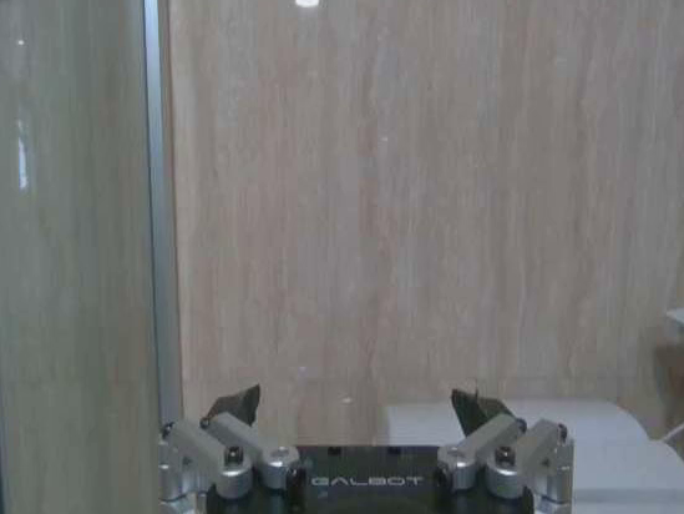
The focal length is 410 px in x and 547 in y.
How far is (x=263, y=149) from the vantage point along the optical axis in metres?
0.75

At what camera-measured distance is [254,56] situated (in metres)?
0.74

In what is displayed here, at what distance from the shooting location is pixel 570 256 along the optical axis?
0.78 m

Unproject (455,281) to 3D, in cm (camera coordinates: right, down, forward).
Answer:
(21.6, 3.6, 77.8)

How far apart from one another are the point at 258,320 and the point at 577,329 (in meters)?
0.63

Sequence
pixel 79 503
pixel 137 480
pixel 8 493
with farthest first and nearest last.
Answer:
pixel 137 480 > pixel 79 503 > pixel 8 493

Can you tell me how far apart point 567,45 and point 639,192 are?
0.841 feet

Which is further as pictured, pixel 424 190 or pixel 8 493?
pixel 424 190

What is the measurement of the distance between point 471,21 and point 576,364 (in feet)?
1.77

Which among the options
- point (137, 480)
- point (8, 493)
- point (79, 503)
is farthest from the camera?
point (137, 480)

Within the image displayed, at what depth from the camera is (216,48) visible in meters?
0.74

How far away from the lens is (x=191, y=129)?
75.0 cm

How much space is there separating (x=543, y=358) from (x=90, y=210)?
2.867 feet

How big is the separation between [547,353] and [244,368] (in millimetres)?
596

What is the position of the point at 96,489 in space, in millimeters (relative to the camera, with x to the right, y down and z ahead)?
(-366, 259, 588)

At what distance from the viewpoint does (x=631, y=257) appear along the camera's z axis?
31.07 inches

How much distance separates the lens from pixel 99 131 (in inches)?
27.52

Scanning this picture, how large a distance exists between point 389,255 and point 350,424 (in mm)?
260

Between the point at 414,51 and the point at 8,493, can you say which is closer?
the point at 8,493

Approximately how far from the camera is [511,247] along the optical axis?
0.78 metres

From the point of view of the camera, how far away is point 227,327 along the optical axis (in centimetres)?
76.8

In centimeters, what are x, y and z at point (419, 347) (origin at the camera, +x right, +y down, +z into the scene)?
(14.8, 13.3, 78.5)
